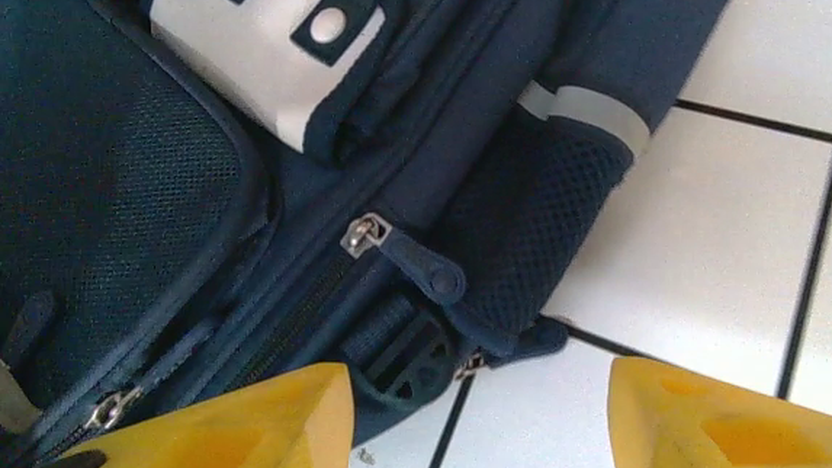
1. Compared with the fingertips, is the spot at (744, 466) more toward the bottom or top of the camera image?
Bottom
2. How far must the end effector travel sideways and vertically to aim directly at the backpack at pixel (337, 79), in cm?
Left: 4.4 centimeters, up: 1.7 centimeters
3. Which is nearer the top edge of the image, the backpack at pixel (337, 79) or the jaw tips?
The backpack at pixel (337, 79)
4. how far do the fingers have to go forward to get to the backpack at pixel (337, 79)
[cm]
About 11.7 centimeters
